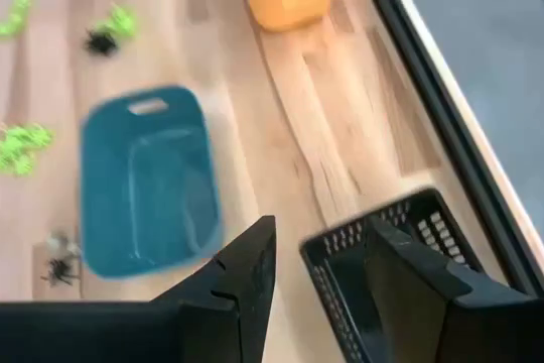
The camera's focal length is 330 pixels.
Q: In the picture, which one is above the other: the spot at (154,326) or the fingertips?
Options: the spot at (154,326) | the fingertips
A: the fingertips
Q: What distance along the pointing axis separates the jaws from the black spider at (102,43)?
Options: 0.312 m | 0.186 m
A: 0.312 m
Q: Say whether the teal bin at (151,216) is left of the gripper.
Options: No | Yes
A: Yes
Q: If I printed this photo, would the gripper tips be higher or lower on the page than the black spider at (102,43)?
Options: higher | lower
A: lower
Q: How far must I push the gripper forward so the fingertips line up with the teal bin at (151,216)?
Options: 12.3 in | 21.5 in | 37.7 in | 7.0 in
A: 7.0 in
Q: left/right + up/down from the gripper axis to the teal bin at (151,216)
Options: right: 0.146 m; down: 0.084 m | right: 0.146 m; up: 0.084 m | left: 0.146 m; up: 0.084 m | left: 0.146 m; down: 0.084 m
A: left: 0.146 m; down: 0.084 m
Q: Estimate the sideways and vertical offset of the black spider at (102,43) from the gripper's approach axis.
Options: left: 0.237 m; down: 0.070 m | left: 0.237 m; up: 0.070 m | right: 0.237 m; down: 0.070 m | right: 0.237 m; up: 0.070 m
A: left: 0.237 m; up: 0.070 m
